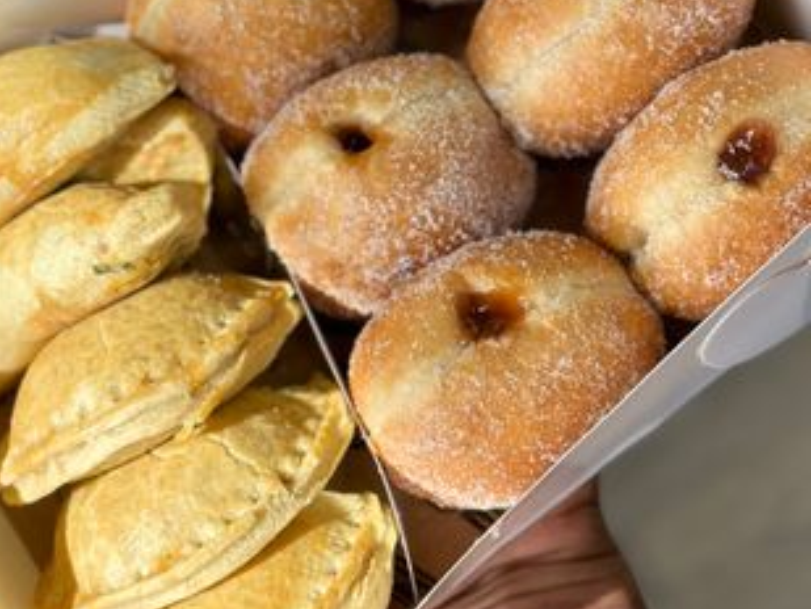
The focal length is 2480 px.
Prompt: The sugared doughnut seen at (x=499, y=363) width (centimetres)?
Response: 8.0 centimetres

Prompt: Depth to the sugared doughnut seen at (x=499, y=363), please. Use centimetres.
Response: 65.2 centimetres

